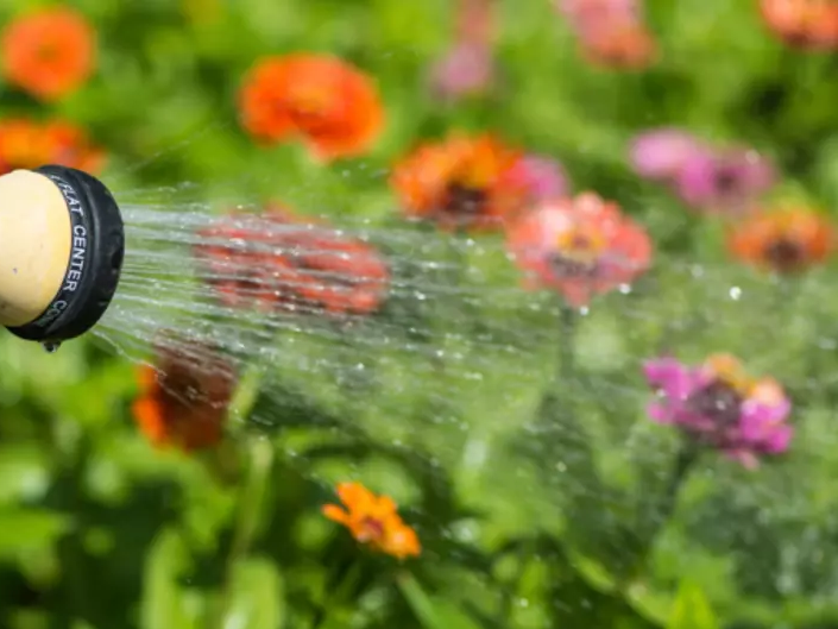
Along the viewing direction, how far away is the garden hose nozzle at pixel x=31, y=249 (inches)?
27.0 in
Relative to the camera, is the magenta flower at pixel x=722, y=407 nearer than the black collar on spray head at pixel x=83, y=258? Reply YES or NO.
NO
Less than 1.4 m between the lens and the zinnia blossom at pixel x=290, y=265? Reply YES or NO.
YES
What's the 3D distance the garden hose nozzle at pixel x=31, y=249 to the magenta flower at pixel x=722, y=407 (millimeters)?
360 mm
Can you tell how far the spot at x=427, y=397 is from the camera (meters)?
1.030 m
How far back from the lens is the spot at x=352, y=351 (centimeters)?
94.9 cm
